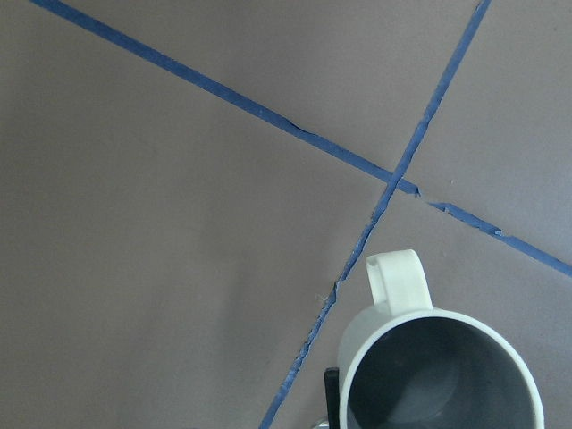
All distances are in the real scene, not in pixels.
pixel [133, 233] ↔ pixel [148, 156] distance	66 mm
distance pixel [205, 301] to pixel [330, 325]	120 mm
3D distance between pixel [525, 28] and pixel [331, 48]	179 mm
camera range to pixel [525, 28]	367 mm
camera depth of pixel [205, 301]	370 mm
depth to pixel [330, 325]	395 mm
